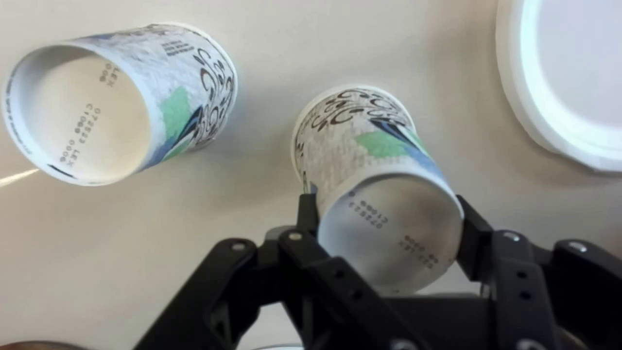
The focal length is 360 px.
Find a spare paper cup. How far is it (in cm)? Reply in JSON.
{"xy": [121, 107], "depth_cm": 15.2}
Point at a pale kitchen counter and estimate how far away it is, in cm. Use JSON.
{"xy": [257, 184], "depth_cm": 28.1}
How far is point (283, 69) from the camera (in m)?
0.251
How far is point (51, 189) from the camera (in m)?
0.279
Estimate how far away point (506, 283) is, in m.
0.092
